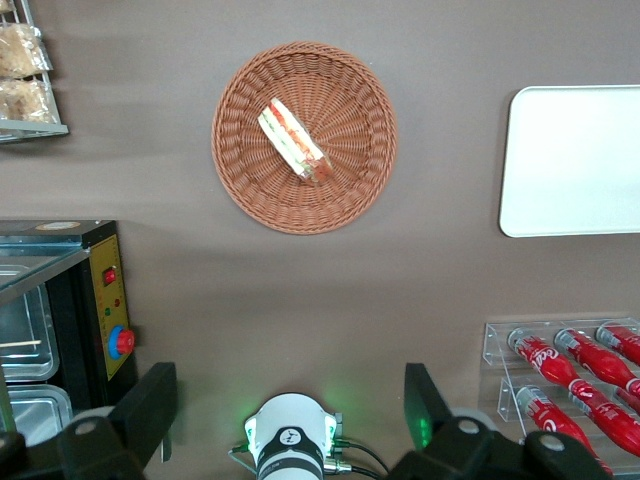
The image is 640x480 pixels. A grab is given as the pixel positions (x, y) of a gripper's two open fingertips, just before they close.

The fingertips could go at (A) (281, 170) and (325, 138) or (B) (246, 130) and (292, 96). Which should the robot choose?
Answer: A

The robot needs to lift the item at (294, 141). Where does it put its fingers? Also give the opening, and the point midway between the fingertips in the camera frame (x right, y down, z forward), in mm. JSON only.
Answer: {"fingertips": [[281, 165], [314, 132]], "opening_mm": 68, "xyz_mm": [-36, -142, 573]}

